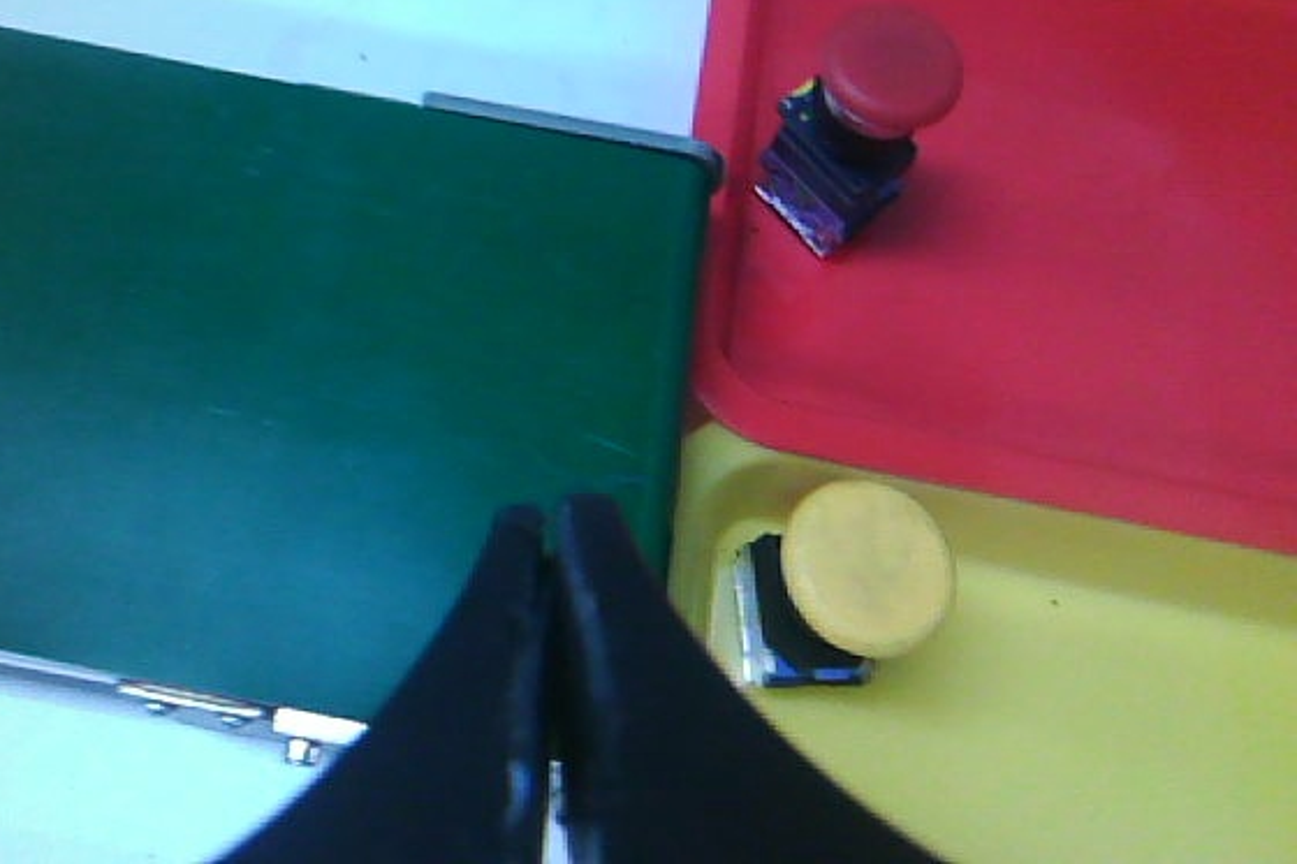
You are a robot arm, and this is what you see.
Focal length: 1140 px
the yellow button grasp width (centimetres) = 3.5
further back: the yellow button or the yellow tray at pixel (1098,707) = yellow tray
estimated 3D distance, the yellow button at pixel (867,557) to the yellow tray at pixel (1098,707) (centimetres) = 11.4
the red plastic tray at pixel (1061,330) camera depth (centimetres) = 35.5
